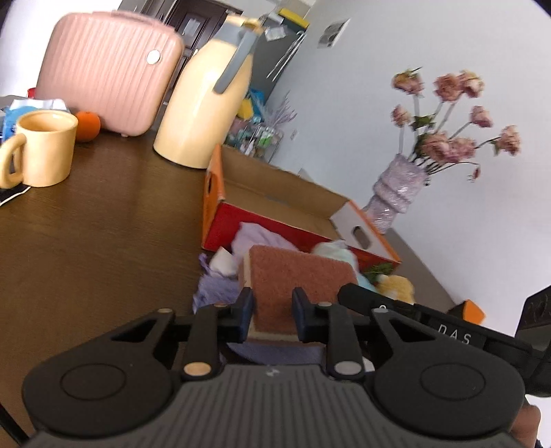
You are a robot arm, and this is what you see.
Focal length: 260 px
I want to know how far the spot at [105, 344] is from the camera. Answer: It's roughly 6.2 centimeters from the lens.
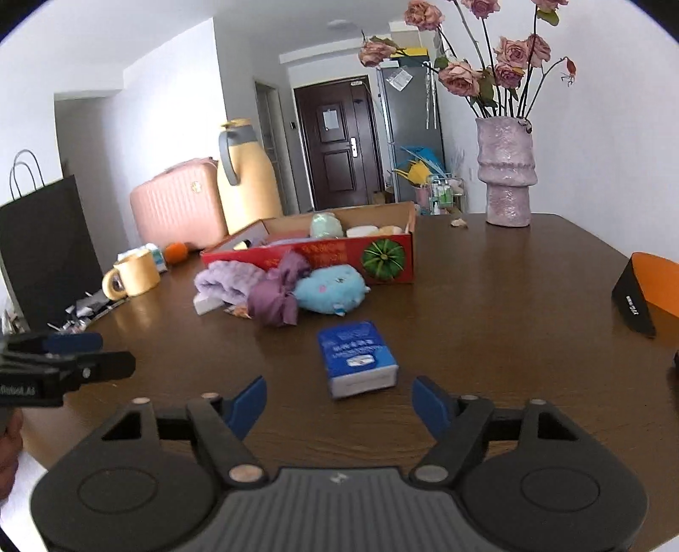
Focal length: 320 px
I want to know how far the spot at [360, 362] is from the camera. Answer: It's roughly 24.5 centimeters from the lens.
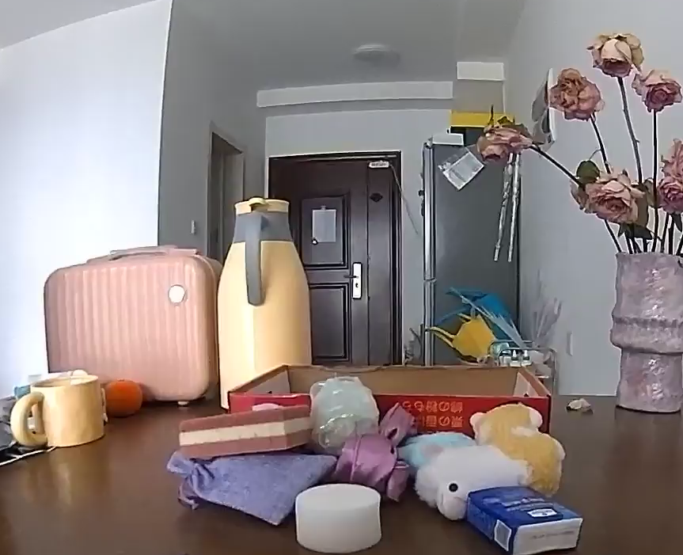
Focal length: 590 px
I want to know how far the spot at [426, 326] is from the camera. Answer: It's roughly 354.4 centimeters from the lens.
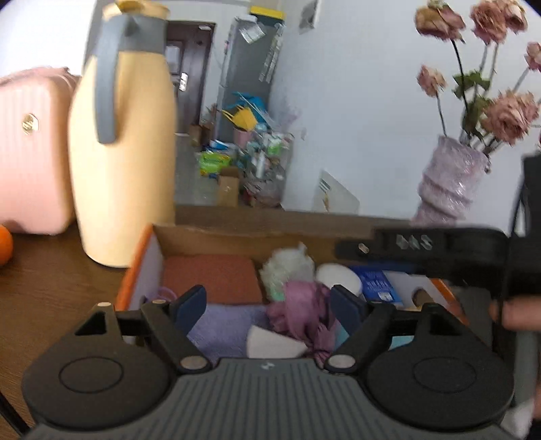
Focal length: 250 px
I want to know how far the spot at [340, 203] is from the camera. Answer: It's roughly 124.8 centimeters from the lens.
